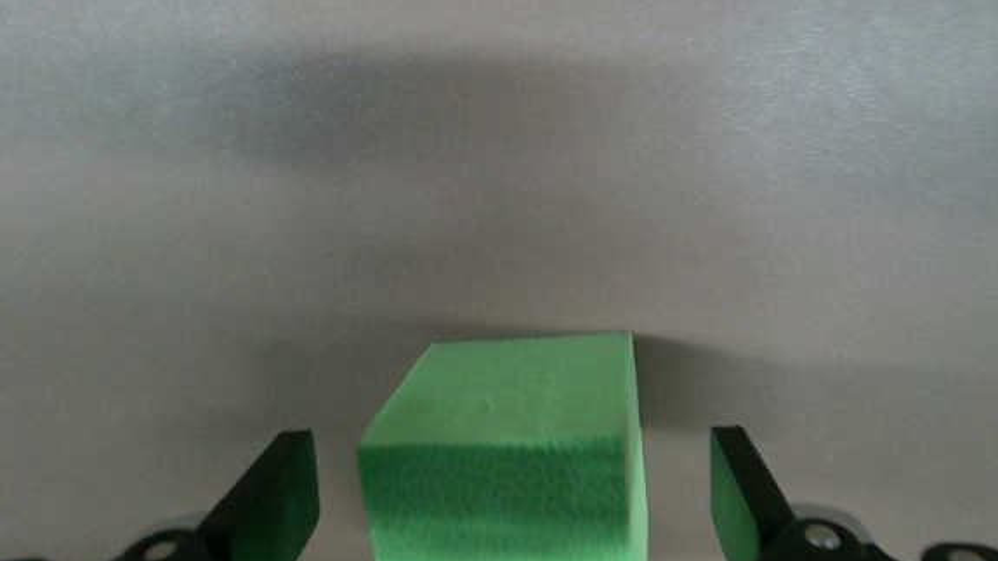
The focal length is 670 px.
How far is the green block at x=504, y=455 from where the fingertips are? 0.027 metres
